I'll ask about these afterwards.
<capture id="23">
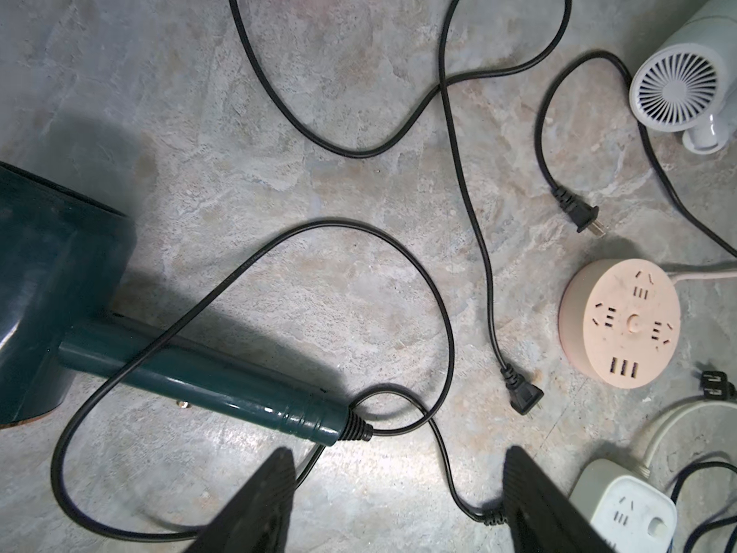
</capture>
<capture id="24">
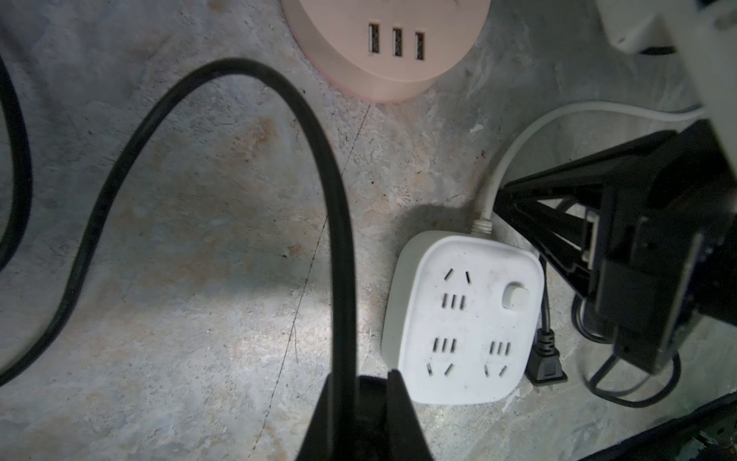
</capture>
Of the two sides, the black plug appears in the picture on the right.
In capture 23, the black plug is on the right.
